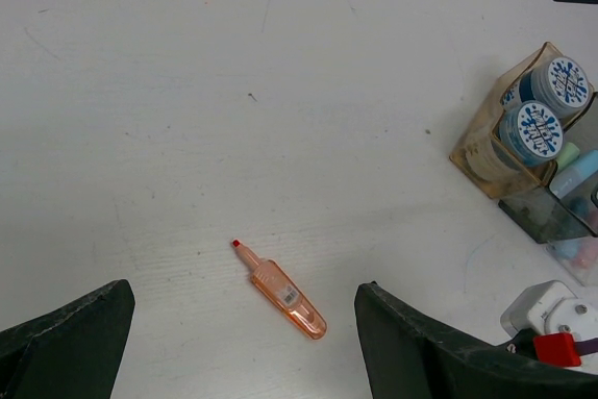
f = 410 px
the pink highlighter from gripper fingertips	8 inches
